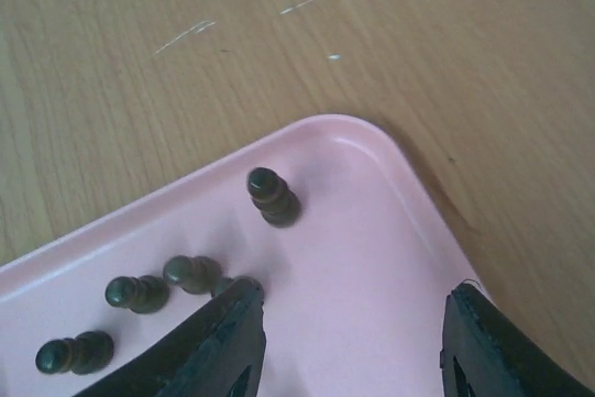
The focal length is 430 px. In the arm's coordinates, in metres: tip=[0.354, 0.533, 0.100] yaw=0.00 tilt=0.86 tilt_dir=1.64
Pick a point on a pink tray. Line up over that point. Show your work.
Pink tray: pixel (357, 279)
Going straight down, the gripper lands at: (374, 320)
Error right in the image ≈ -0.006 m
Error up in the image ≈ 0.016 m
Image right, in the arm's axes = (cos(yaw), sin(yaw)) = (cos(0.00), sin(0.00)) = (1.000, 0.000)
Image up, in the arm's axes = (-sin(yaw), cos(yaw)) = (0.000, 1.000)
Move = error right · image right + error up · image up = -0.006 · (1.000, 0.000) + 0.016 · (0.000, 1.000) = (-0.006, 0.016) m
Goal = tip + move = (0.354, 0.533) + (-0.006, 0.016) = (0.348, 0.549) m
Length of the move = √((-0.006)² + 0.016²) = 0.017 m
Lined up before the move (within 0.02 m)? 0.017 < 0.02, so yes
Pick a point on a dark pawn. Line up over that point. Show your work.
Dark pawn: pixel (84, 354)
Going straight down, the gripper lands at: (374, 320)
Error right in the image ≈ -0.107 m
Error up in the image ≈ -0.014 m
Image right, in the arm's axes = (cos(yaw), sin(yaw)) = (cos(0.00), sin(0.00)) = (1.000, 0.000)
Image up, in the arm's axes = (-sin(yaw), cos(yaw)) = (0.000, 1.000)
Move = error right · image right + error up · image up = -0.107 · (1.000, 0.000) + (-0.014) · (0.000, 1.000) = (-0.107, -0.014) m
Goal = tip + move = (0.354, 0.533) + (-0.107, -0.014) = (0.247, 0.519) m
Length of the move = √((-0.107)² + (-0.014)²) = 0.108 m
Lined up before the move (within 0.02 m)? 0.108 ≥ 0.02, so no
